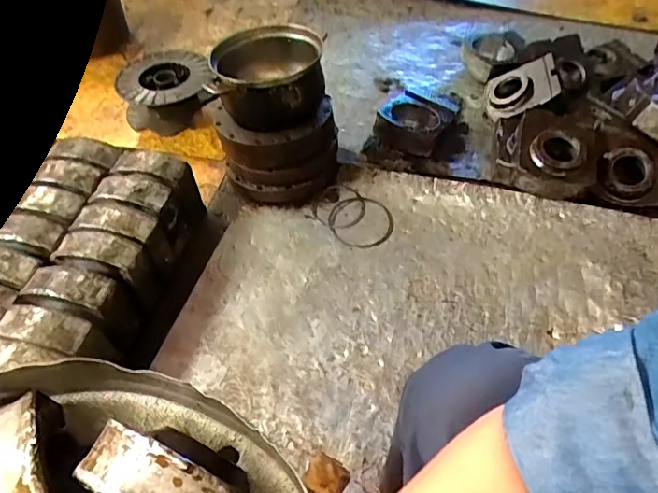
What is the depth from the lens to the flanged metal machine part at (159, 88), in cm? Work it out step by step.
Edges: (115, 80), (213, 80)
Real size parallel to the image plane: about 27.2 cm
Size in the image = 213 - 115 = 98 px
Focal length: about 520 px
Distance = focal length * real size / size in the image = 520 * 27.2 / 98 = 144.3 cm
